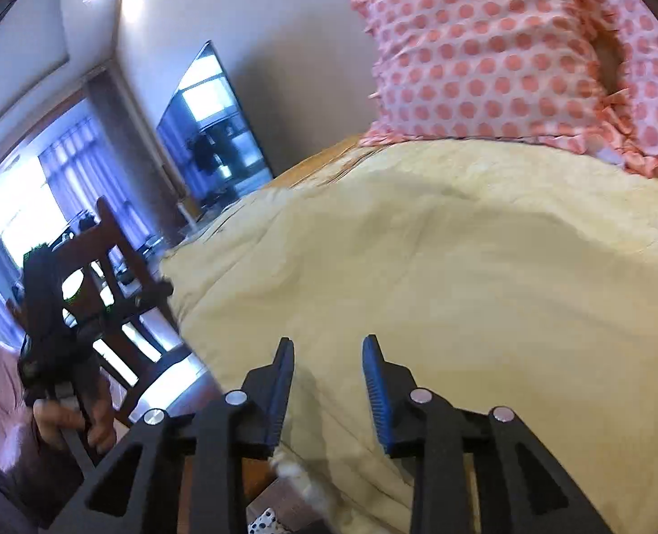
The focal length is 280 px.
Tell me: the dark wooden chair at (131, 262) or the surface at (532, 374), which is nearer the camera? surface at (532, 374)
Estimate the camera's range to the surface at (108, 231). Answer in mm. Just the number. 503
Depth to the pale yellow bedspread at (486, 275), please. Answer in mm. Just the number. 158
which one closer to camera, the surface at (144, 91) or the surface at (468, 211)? surface at (468, 211)
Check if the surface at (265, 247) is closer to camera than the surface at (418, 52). Yes
